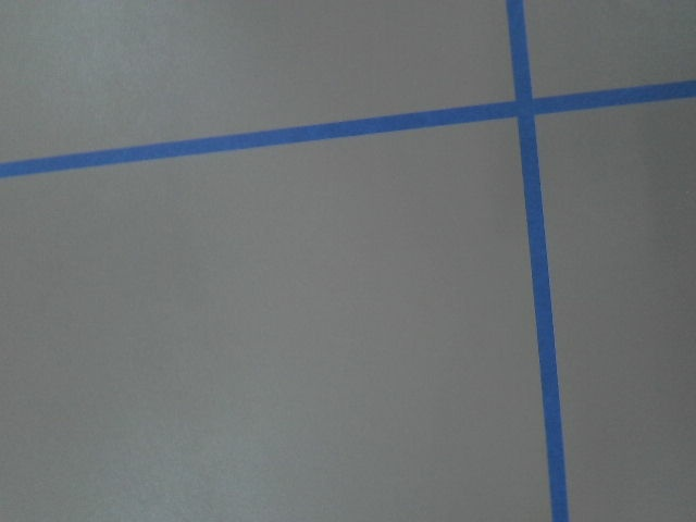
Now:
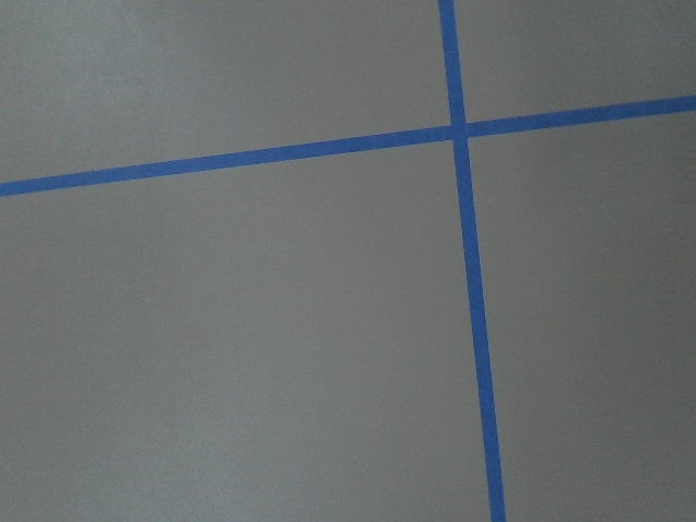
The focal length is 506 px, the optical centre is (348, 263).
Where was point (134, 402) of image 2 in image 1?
[155, 408]
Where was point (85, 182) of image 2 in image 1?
[102, 162]
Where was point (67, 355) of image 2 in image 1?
[81, 354]
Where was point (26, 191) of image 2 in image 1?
[36, 172]
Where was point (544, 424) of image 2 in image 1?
[616, 436]
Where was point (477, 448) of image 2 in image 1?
[541, 462]
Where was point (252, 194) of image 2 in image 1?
[290, 176]
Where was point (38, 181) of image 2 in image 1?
[49, 160]
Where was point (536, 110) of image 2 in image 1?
[613, 84]
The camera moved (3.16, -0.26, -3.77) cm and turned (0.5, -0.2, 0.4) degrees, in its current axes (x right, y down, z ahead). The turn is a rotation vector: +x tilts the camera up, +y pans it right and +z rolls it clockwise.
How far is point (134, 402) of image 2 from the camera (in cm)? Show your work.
Same point in image 1: (155, 408)
Lens distortion: small
Without the rotation = (155, 408) rotated by (-0.5, 0.2, -0.4) degrees = (158, 414)
Disparity in x = 158 − 134 = 24 px
Pixels from centre = 158 − 348 = -190 px
Depth = (focal length × move right − pixels from centre × move ahead) / disparity = (506 × 3.16 − (-190) × (-3.77)) / 24 = (1598.96 − 716.3) / 24 = 882.66 / 24 = 36.8 cm
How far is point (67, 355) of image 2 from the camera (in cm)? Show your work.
Same point in image 1: (81, 354)
Lens distortion: small
Without the rotation = (81, 354) rotated by (-0.5, 0.2, -0.4) degrees = (83, 360)
Disparity in x = 83 − 67 = 16 px
Pixels from centre = 83 − 348 = -265 px
Depth = (focal length × move right − pixels from centre × move ahead) / disparity = (506 × 3.16 − (-265) × (-3.77)) / 16 = (1598.96 − 999.05) / 16 = 599.91 / 16 = 37.5 cm
